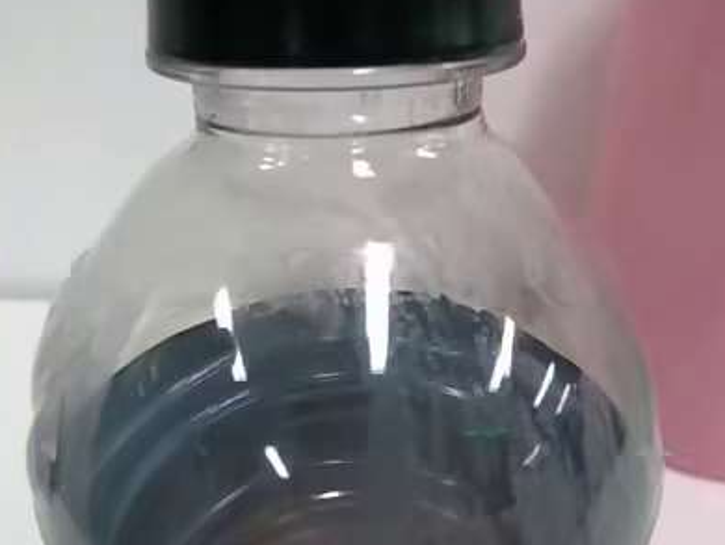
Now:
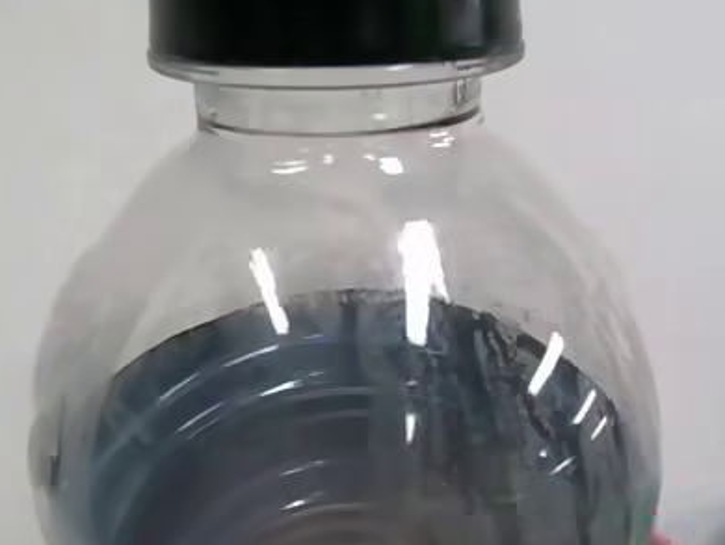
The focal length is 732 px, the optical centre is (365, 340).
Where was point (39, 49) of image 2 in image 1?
out of view
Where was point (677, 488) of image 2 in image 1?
out of view
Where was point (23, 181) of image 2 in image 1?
out of view
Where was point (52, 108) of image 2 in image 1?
out of view
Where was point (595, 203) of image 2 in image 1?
out of view
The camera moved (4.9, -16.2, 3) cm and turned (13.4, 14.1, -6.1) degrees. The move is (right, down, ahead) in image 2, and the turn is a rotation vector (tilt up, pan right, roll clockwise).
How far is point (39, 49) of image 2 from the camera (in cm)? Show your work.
Match in image 1: out of view, so can't triangulate
Estimated depth ~ 29.5 cm
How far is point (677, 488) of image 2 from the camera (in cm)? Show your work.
Match in image 1: out of view, so can't triangulate
Estimated depth ~ 44.7 cm
